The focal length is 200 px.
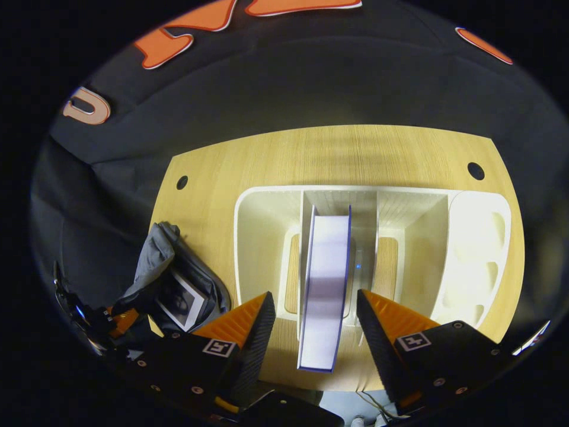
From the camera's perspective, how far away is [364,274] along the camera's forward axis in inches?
12.03

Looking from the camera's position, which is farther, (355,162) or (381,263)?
(355,162)

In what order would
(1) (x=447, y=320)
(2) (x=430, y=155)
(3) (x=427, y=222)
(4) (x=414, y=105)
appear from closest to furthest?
(1) (x=447, y=320)
(3) (x=427, y=222)
(4) (x=414, y=105)
(2) (x=430, y=155)

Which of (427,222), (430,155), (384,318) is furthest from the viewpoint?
(430,155)

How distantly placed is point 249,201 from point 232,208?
9.59 inches

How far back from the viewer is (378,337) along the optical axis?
7.6 cm

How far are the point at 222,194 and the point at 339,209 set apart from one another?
356mm

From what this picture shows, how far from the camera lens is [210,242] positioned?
462 mm

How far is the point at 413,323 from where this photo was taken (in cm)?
7.3

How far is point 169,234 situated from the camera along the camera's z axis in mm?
506

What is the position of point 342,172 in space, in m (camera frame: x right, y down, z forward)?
(0.125, -0.101, 0.391)

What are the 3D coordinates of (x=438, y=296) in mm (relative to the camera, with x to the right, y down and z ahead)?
(166, 103, 137)

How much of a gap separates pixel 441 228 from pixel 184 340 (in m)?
0.256

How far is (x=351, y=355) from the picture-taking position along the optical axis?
0.867ft

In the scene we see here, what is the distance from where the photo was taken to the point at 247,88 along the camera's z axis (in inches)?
11.79

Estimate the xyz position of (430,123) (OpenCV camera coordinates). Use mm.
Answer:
(347, -262, 314)

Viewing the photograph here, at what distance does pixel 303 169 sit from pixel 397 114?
0.276 meters

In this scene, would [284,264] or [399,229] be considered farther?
[284,264]

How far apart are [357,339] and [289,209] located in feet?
1.031

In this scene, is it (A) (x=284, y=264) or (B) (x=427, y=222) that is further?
(A) (x=284, y=264)

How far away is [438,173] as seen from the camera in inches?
12.17

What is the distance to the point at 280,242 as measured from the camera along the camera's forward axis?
0.356 metres

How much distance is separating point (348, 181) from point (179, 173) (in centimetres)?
57.4
